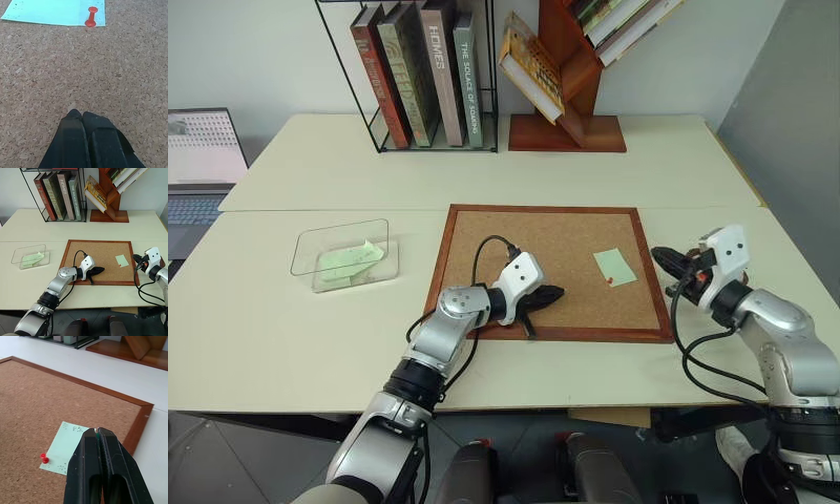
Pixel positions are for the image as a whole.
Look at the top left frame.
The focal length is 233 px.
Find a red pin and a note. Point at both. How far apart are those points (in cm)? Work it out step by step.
Red pin: at (91, 17), depth ≈ 17.0 cm
Note: at (53, 7), depth ≈ 18.2 cm
Gap in the image plane ≈ 3.0 cm
Depth gap = 18.2 - 17.0 = 1.2 cm
Straight-line distance = √(gap in the image plane² + depth gap²) = √(3.0² + 1.2²) = 3.2 cm
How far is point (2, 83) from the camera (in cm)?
12.7
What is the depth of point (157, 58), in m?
0.138
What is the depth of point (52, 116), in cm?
11.2
